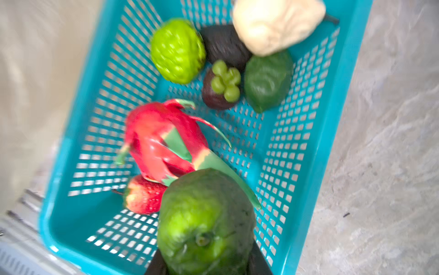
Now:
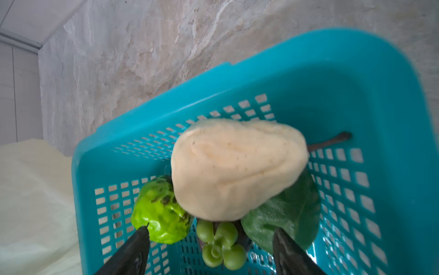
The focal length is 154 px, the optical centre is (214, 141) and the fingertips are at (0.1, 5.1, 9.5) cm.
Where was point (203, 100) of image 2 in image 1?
out of view
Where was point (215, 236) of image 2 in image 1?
[229, 73]
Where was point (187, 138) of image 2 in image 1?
out of view
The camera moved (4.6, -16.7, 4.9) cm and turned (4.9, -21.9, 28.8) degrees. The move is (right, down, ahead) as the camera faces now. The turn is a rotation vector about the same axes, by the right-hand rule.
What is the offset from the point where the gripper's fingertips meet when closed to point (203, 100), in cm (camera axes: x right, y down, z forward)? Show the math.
Same point in image 1: out of view, so can't triangulate
Depth by eye ≈ 9.4 cm
Right of the camera = (x − centre x) × depth ÷ focal length = (203 − 214) × 9.4 ÷ 154 = -0.7 cm
Down from the camera = (y − centre y) × depth ÷ focal length = (100 − 141) × 9.4 ÷ 154 = -2.5 cm
Offset = (right, down, depth) − fingertips = (-0.7, -2.5, 9.4) − (0.1, 5.1, 9.5) = (-0.8, -7.6, -0.1) cm
Between the fingers? no
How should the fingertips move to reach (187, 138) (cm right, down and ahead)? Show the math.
Same point in image 1: out of view, so can't triangulate
Depth by eye ≈ 9.7 cm
Right of the camera = (x − centre x) × depth ÷ focal length = (187 − 214) × 9.7 ÷ 154 = -1.7 cm
Down from the camera = (y − centre y) × depth ÷ focal length = (138 − 141) × 9.7 ÷ 154 = -0.2 cm
Offset = (right, down, depth) − fingertips = (-1.7, -0.2, 9.7) − (0.1, 5.1, 9.5) = (-1.8, -5.3, 0.2) cm
Between the fingers? no
